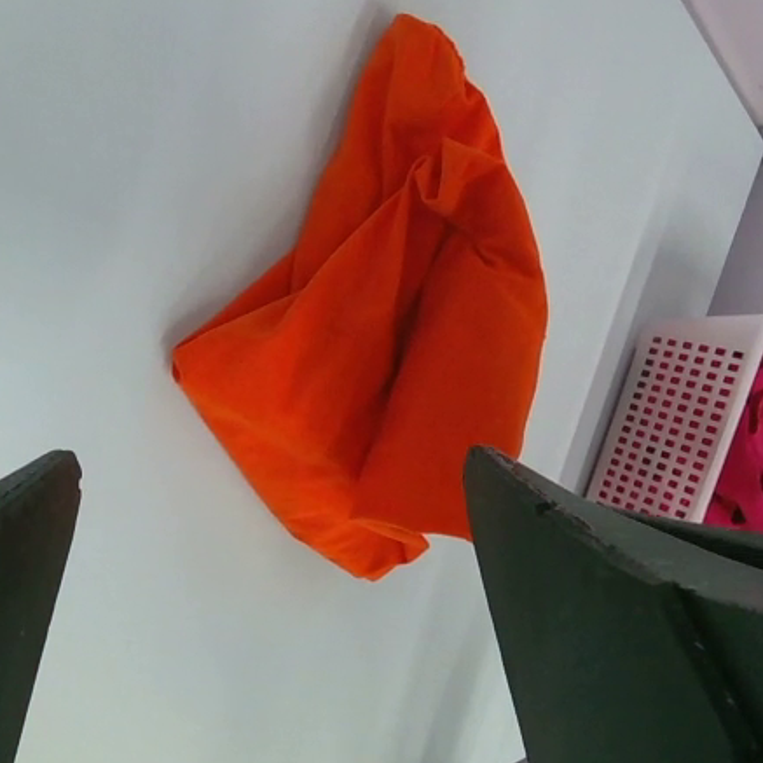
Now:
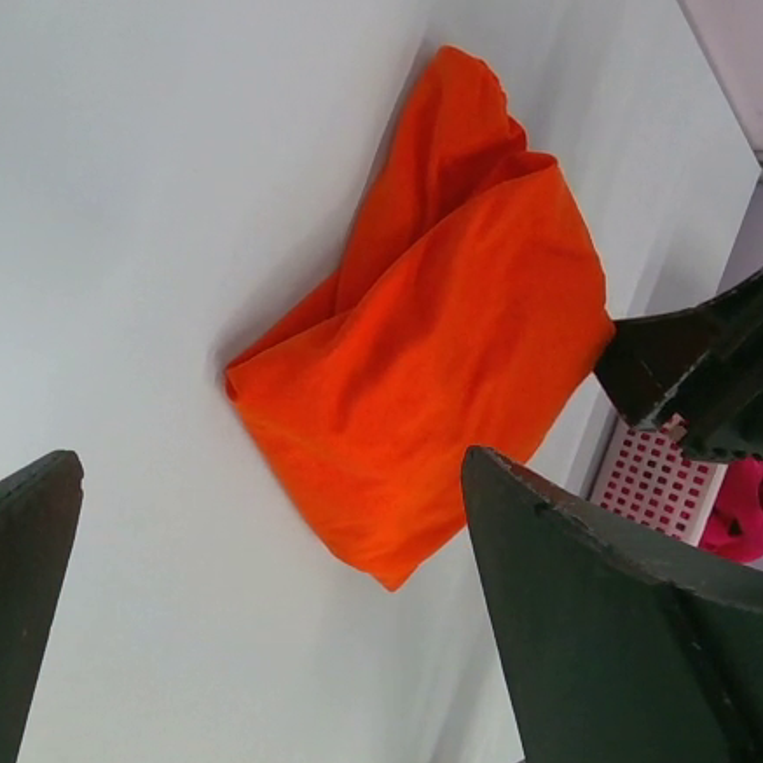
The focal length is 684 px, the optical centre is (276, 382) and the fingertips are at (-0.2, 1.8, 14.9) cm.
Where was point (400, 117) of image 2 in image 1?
[354, 89]
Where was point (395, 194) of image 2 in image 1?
[351, 168]
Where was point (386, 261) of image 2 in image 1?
[342, 237]
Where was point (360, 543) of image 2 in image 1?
[326, 532]
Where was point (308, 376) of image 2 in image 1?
[254, 357]
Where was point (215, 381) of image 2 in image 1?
[163, 363]
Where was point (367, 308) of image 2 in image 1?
[318, 285]
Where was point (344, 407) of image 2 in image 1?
[294, 389]
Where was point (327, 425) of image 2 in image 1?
[277, 407]
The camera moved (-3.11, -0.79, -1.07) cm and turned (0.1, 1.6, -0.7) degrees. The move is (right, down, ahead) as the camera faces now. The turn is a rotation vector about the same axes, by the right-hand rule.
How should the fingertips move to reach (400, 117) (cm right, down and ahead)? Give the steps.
In image 1: (354, 89)
Lens distortion: small
With the camera's turn undone = (354, 89) rotated by (-0.1, -1.6, 0.7) degrees = (338, 92)
Shift in x = 338 − 400 = -62 px
Pixels from centre = 338 − 276 = 62 px
Depth = (focal length × move right − pixels from centre × move ahead) / shift = (684 × (-3.11) − 62 × (-1.07)) / (-62) = (-2127.24 − (-66.34)) / (-62) = -2060.9 / (-62) = 33.2 cm
Right of the camera = (x − centre x) × depth / focal length = (400 − 276) × 33.2 / 684 = 6.0 cm
Down from the camera = (y − centre y) × depth / focal length = (117 − 382) × 33.2 / 684 = -12.9 cm
From the fingertips = (right, down, depth) − fingertips = (6.0, -12.9, 33.2) − (-0.2, 1.8, 14.9) = (6.2, -14.7, 18.3) cm
Between the fingers? no
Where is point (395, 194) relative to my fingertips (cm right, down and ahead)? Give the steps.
In image 1: (351, 168)
Lens distortion: small
With the camera's turn undone = (351, 168) rotated by (-0.1, -1.6, 0.7) degrees = (334, 171)
Shift in x = 334 − 395 = -61 px
Pixels from centre = 334 − 276 = 58 px
Depth = (focal length × move right − pixels from centre × move ahead) / shift = (684 × (-3.11) − 58 × (-1.07)) / (-61) = (-2127.24 − (-62.06)) / (-61) = -2065.18 / (-61) = 33.9 cm
Right of the camera = (x − centre x) × depth / focal length = (395 − 276) × 33.9 / 684 = 5.9 cm
Down from the camera = (y − centre y) × depth / focal length = (194 − 382) × 33.9 / 684 = -9.3 cm
From the fingertips = (right, down, depth) − fingertips = (5.9, -9.3, 33.9) − (-0.2, 1.8, 14.9) = (6.1, -11.1, 19.0) cm
Between the fingers? no
